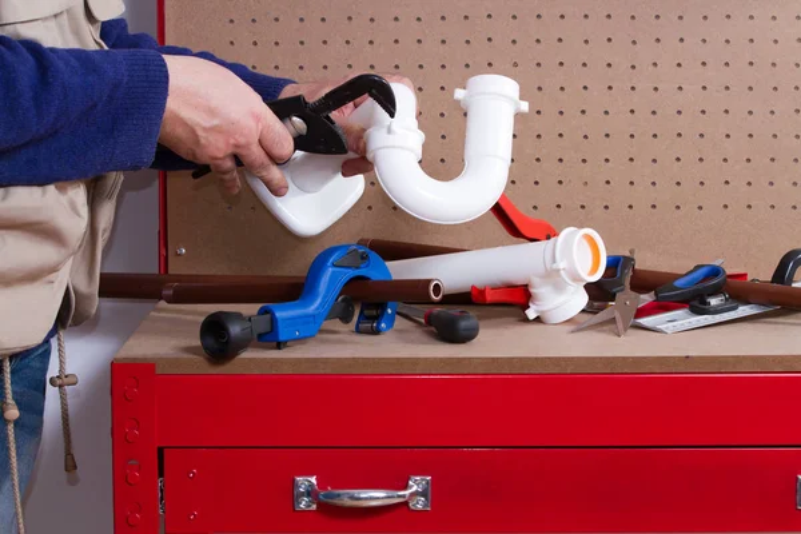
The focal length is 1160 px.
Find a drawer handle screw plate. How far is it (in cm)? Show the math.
Position in the image: (362, 497)
Edges: (294, 495), (430, 495)
Span in pixels = 430 - 294 = 136 px
True span ~ 11.6 cm
Distance from the camera = focal length * true span / span in pixels = 1160 * 11.6 / 136 = 98.9 cm
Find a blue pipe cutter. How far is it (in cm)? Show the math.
Position in the image: (306, 307)
Edges: (203, 346), (390, 274)
Span in pixels = sqrt((390 - 203)**2 + (346 - 274)**2) = 200 px
True span ~ 17.9 cm
Distance from the camera = focal length * true span / span in pixels = 1160 * 17.9 / 200 = 103.8 cm
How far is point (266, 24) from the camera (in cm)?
135.2
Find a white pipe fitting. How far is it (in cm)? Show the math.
Position in the image: (405, 166)
Edges: (266, 206), (527, 110)
Span in pixels = sqrt((527 - 266)**2 + (206 - 110)**2) = 278 px
True span ~ 26.7 cm
Distance from the camera = focal length * true span / span in pixels = 1160 * 26.7 / 278 = 111.4 cm
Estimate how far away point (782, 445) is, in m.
1.006
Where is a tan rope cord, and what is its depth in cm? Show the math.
Position in the image: (64, 405)
Edges: (59, 330), (70, 471)
Span in pixels = sqrt((70 - 59)**2 + (471 - 330)**2) = 141 px
True span ~ 14.1 cm
Distance from the camera = focal length * true span / span in pixels = 1160 * 14.1 / 141 = 116.0 cm
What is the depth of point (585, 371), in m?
0.996
